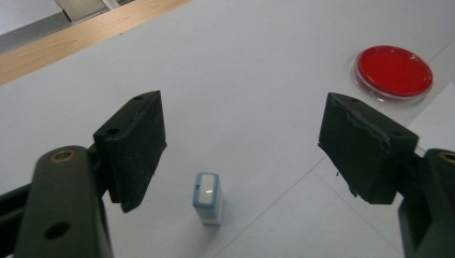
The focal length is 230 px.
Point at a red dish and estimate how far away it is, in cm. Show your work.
Location: (394, 71)
Endpoints: (355, 72), (431, 72)
Apparent span = 431 - 355 = 76 px
True span ≈ 7.9 cm
Distance = focal length * true span / apparent span = 230 * 7.9 / 76 = 23.9 cm
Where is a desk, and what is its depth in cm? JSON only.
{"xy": [241, 69], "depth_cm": 27.7}
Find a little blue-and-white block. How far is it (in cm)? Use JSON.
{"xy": [208, 197], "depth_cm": 14.0}
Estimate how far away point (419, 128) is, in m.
0.232
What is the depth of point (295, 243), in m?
0.179
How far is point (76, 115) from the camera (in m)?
0.244
